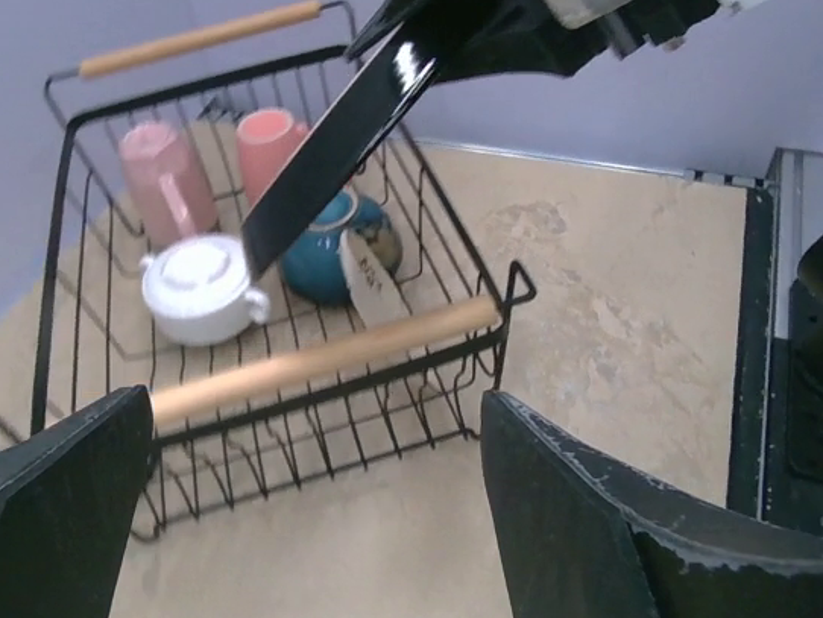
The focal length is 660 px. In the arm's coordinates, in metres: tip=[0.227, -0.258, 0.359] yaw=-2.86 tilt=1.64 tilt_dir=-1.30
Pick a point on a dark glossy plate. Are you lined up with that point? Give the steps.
Dark glossy plate: pixel (348, 129)
Spot straight below the gripper: below the image
Gap right in the image ~ 0.007 m
Gap up in the image ~ 0.152 m
Image right, in the arm's axes = (cos(yaw), sin(yaw)) = (cos(-2.86), sin(-2.86)) = (-0.961, -0.278)
Image up, in the arm's axes = (-sin(yaw), cos(yaw)) = (0.278, -0.961)
Move = gap right * image right + gap up * image up = 0.007 * (-0.961, -0.278) + 0.152 * (0.278, -0.961) = (0.036, -0.148) m
Goal = tip + move = (0.227, -0.258) + (0.036, -0.148) = (0.263, -0.406) m
Length of the move = sqrt(0.036**2 + (-0.148)**2) = 0.152 m
Lined up (within 0.02 m)? 0.152 >= 0.02, so no
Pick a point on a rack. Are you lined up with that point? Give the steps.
Rack: pixel (325, 359)
Spot straight below the gripper: below the image
Gap right in the image ~ -0.025 m
Gap up in the image ~ 0.137 m
Image right, in the arm's axes = (cos(yaw), sin(yaw)) = (cos(-2.86), sin(-2.86)) = (-0.961, -0.278)
Image up, in the arm's axes = (-sin(yaw), cos(yaw)) = (0.278, -0.961)
Move = gap right * image right + gap up * image up = -0.025 * (-0.961, -0.278) + 0.137 * (0.278, -0.961) = (0.062, -0.125) m
Goal = tip + move = (0.227, -0.258) + (0.062, -0.125) = (0.289, -0.383) m
Length of the move = sqrt(0.062**2 + (-0.125)**2) = 0.140 m
Lined up (within 0.02 m)? 0.140 >= 0.02, so no
